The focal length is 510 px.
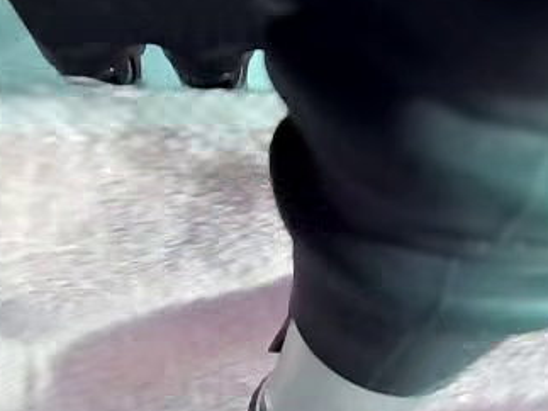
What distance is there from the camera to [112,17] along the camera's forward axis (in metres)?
0.095

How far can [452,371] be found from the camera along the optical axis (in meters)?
0.075

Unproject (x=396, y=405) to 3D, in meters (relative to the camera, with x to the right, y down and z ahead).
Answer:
(0.020, 0.033, 0.081)

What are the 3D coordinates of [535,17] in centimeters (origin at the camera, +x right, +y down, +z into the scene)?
(2.3, -1.6, 4.7)

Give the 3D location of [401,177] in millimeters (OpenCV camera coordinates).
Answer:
(14, -3, 56)

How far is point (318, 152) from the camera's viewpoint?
62 mm

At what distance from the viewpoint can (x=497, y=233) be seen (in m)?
0.059

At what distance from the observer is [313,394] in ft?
0.289

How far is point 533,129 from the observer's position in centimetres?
5.3

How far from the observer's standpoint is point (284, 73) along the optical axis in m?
0.064

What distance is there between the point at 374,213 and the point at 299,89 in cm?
1.7

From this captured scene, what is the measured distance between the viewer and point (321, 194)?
0.064 meters

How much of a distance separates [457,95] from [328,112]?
0.014 m

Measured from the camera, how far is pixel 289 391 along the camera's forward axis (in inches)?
3.65
